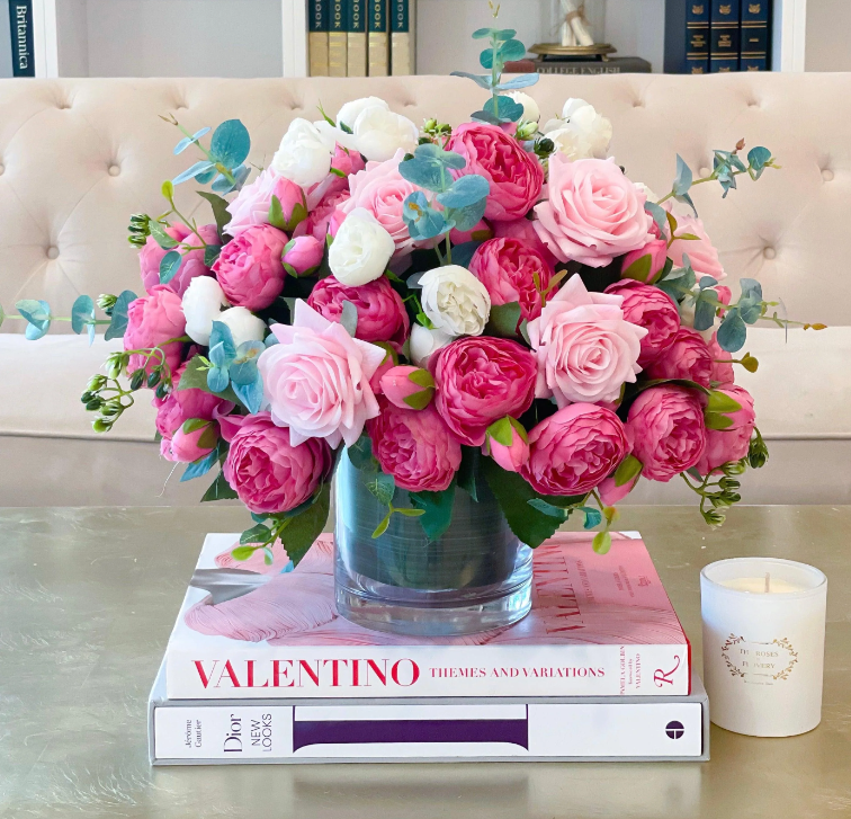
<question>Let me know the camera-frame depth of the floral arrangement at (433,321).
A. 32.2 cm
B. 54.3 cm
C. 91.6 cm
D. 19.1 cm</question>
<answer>C</answer>
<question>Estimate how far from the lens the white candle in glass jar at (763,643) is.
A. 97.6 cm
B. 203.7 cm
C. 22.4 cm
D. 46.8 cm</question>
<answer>A</answer>
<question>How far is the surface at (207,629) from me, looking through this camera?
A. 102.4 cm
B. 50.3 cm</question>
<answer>A</answer>
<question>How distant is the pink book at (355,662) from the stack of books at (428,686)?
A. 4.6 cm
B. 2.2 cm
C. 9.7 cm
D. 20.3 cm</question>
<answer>A</answer>
